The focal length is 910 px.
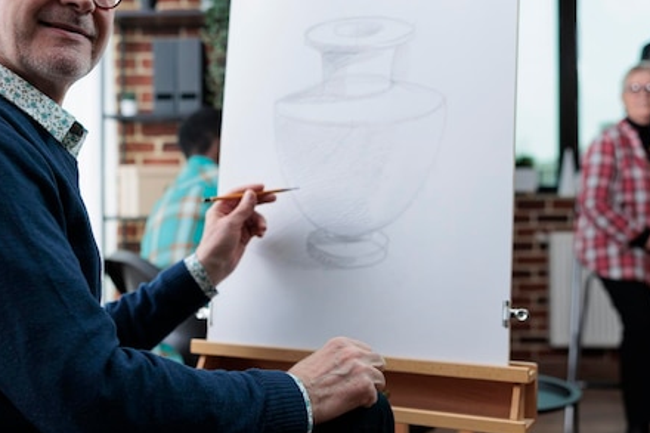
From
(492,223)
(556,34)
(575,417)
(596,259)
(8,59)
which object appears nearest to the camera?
(8,59)

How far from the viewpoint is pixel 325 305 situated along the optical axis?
167 cm

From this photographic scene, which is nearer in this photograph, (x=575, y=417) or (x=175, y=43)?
(x=575, y=417)

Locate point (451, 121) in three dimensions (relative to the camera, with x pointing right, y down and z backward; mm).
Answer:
(228, -171, -1643)

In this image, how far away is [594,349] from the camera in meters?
5.37

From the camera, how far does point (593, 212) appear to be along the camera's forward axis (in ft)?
11.7

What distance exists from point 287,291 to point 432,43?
0.53 metres

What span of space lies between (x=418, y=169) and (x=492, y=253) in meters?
0.20

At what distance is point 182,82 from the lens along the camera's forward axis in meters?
4.03

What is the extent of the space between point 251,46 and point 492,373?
80 centimetres

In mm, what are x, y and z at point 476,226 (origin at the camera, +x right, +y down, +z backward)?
(266, 18, -1604)

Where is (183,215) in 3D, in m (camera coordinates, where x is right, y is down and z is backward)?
(-0.45, 0.00, -2.88)

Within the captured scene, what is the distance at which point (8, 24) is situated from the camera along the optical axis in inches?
47.0

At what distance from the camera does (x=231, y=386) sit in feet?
3.64

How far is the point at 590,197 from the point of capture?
358 cm

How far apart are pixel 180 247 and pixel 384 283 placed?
54.6 inches

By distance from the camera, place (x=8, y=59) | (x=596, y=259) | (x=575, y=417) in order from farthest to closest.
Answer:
(x=596, y=259) > (x=575, y=417) > (x=8, y=59)

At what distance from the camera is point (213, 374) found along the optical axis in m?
1.11

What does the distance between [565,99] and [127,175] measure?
8.99 ft

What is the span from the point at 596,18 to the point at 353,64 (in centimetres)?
412

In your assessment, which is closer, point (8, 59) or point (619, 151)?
point (8, 59)

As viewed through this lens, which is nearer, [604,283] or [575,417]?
[575,417]

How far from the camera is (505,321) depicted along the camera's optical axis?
61.5 inches
